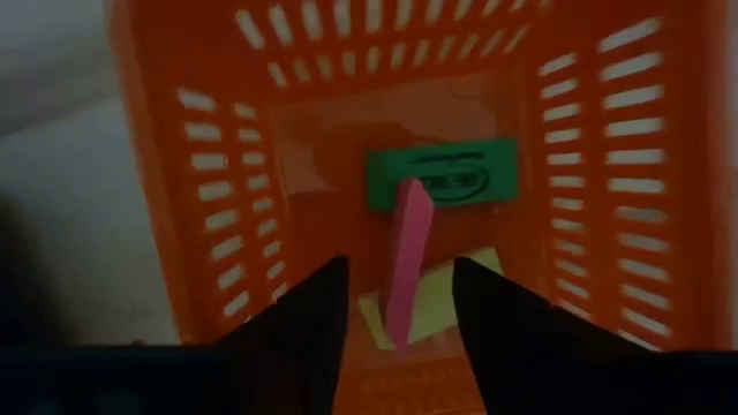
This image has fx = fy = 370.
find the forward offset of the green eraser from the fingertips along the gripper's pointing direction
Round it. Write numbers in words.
two centimetres

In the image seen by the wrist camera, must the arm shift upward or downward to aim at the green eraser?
up

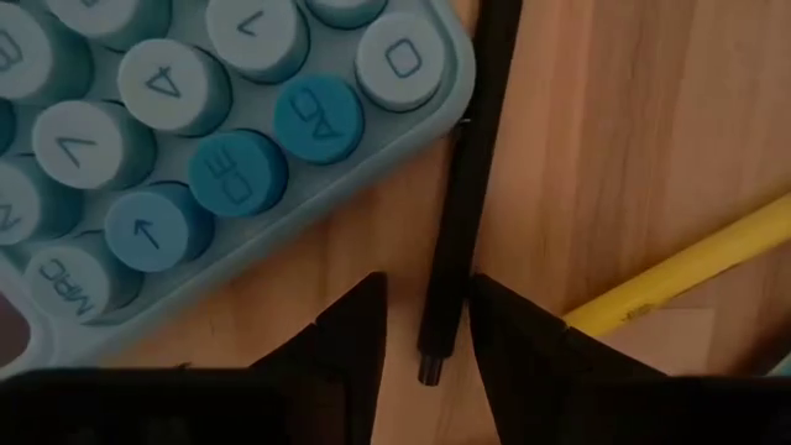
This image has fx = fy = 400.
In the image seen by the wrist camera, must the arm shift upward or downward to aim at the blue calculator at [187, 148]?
up

